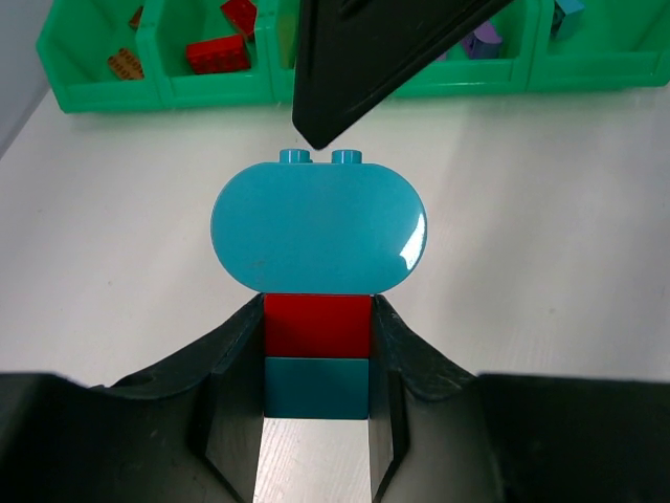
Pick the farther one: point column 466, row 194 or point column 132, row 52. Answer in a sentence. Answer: For point column 466, row 194 versus point column 132, row 52, the deeper object is point column 132, row 52.
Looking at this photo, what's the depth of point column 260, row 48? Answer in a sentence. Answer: Seen from the camera, point column 260, row 48 lies at a depth of 0.383 m.
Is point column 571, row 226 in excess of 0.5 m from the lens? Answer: No.
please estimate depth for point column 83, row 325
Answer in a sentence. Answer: From the viewpoint of this photo, point column 83, row 325 is 0.383 m away.
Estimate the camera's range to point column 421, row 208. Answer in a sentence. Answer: The distance from the camera to point column 421, row 208 comes out to 0.114 m.
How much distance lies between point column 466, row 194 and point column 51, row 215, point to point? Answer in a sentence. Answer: The real-world distance between point column 466, row 194 and point column 51, row 215 is approximately 0.426 m.
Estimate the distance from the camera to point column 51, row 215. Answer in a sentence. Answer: From the lens, point column 51, row 215 is about 0.432 m away.
